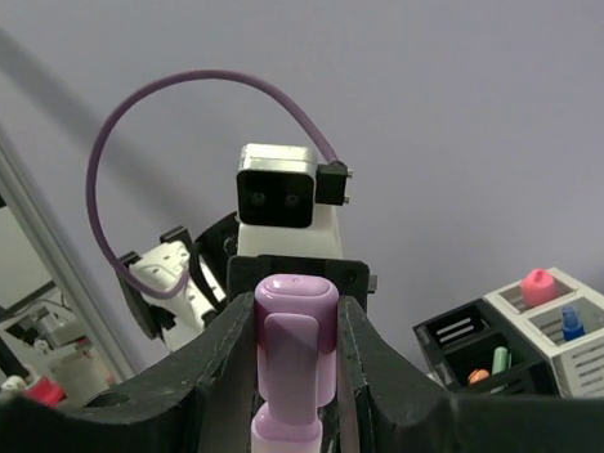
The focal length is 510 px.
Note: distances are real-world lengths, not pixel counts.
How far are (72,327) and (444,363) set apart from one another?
0.742 metres

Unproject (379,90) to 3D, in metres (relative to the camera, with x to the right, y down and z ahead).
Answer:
(0.116, -0.203, 0.760)

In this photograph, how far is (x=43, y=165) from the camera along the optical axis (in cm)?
76.3

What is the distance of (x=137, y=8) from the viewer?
724 mm

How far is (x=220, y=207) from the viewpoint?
785mm

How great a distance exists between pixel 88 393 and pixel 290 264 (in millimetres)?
1020

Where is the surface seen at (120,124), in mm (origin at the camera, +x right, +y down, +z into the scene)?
(-267, -150, 754)

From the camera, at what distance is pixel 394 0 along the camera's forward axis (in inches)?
28.93

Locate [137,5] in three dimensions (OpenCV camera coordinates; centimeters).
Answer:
(-23.1, -31.0, 72.3)

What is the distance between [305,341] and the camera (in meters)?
0.141

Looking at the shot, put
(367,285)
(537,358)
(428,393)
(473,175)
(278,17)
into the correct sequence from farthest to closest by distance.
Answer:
(473,175), (278,17), (537,358), (367,285), (428,393)

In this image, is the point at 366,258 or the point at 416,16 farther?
the point at 366,258

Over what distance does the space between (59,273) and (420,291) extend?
0.568m

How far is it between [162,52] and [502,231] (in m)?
0.592

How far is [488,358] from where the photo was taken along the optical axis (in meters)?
0.612

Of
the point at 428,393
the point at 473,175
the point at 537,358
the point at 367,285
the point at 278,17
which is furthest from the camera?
the point at 473,175

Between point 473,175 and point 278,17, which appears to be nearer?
point 278,17

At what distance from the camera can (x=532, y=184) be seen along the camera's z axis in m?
0.801

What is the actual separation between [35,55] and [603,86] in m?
0.849

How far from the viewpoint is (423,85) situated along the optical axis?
0.762m

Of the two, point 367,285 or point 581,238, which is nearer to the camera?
point 367,285

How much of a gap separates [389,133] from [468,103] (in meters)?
0.129

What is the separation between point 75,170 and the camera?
76.7 centimetres
